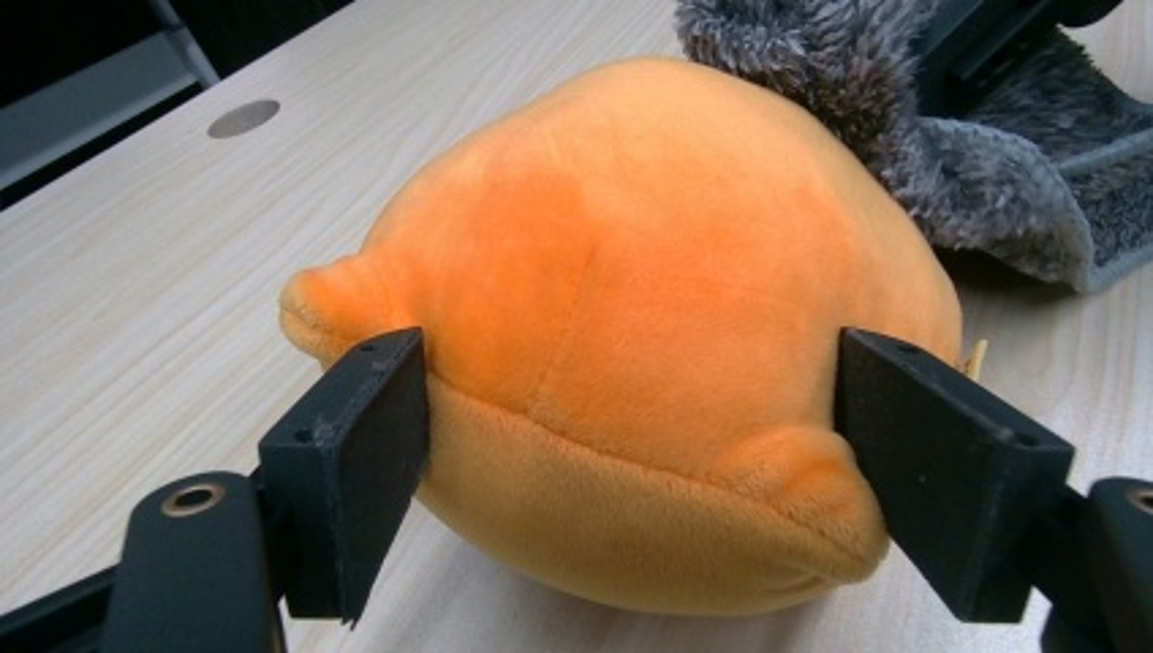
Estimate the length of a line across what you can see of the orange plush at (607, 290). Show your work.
Physical span ≈ 9.0 cm
Edges: (474, 133), (851, 580)
Span in the image = sqrt((851 - 474)^2 + (580 - 133)^2) = 585 px
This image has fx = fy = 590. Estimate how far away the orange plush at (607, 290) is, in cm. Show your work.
Distance from the camera = focal length * physical span / span in the image = 590 * 9.0 / 585 = 9.1 cm
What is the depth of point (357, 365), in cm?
8.1
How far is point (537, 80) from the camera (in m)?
0.353
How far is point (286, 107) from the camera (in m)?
0.399
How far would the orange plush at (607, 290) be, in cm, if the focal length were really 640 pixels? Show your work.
Distance from the camera = focal length * physical span / span in the image = 640 * 9.0 / 585 = 9.8 cm
